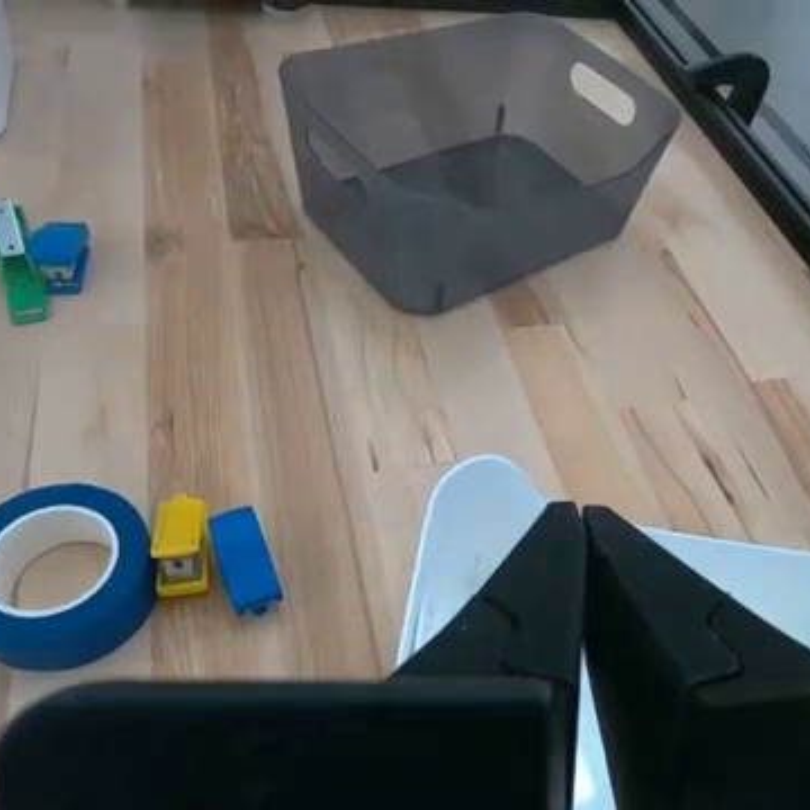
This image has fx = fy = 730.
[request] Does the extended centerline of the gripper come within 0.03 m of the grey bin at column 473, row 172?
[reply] Nope.
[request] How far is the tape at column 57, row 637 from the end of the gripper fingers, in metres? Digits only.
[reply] 0.212
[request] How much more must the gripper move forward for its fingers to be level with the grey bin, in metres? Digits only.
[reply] 0.413
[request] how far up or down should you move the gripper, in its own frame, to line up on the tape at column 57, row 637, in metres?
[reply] down 0.098
